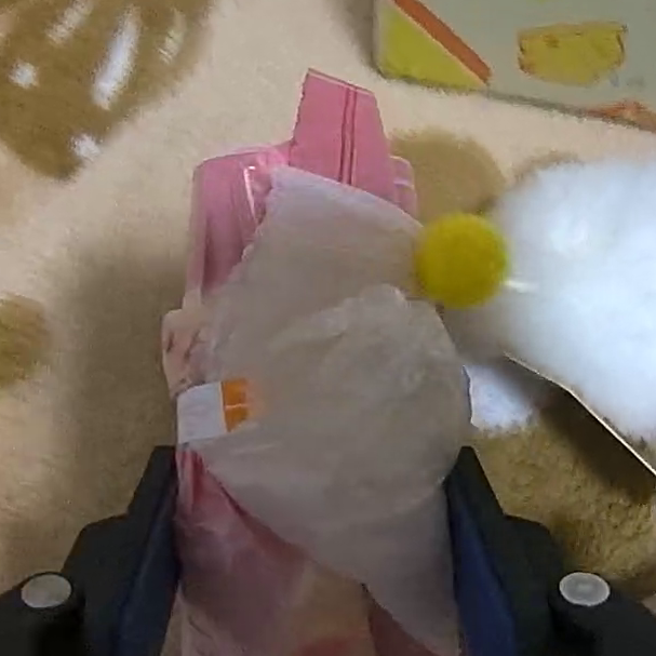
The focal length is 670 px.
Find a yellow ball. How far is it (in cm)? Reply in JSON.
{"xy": [464, 257], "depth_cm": 11.1}
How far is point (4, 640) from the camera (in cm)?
6.2
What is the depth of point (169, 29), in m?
0.196
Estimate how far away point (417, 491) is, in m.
0.092
